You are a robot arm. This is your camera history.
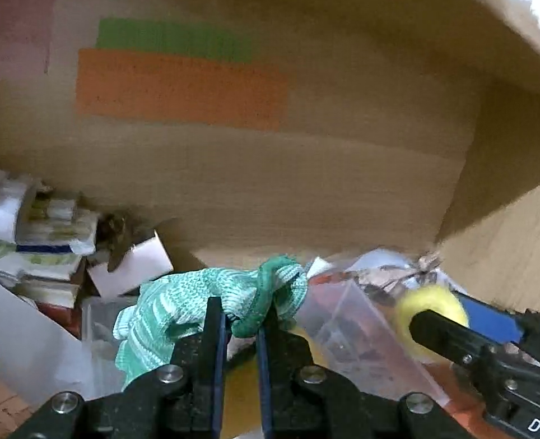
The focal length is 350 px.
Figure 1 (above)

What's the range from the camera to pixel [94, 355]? about 0.198 m
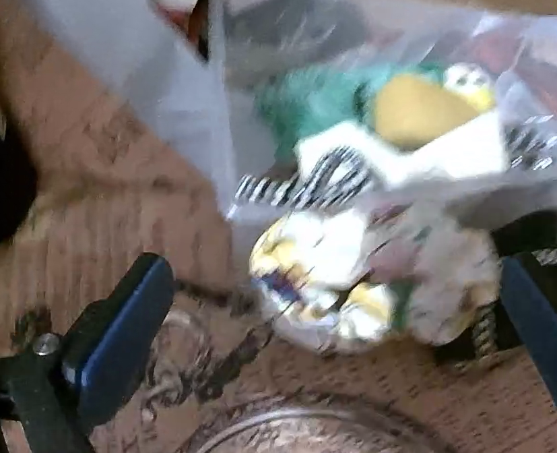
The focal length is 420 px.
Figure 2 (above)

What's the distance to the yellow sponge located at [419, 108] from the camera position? about 0.177 m
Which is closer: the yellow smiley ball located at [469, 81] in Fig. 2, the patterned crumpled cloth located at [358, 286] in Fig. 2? the patterned crumpled cloth
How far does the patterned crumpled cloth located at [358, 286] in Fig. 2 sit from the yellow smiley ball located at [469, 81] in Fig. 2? about 0.186 m
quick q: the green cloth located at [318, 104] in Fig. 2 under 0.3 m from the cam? yes
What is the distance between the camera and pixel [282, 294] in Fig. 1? about 0.124 m
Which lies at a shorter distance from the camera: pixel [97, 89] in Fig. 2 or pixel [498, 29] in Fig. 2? pixel [97, 89] in Fig. 2
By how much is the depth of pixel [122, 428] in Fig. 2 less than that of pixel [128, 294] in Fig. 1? 0.134 m
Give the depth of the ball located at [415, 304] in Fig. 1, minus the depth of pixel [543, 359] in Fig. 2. 0.094 m
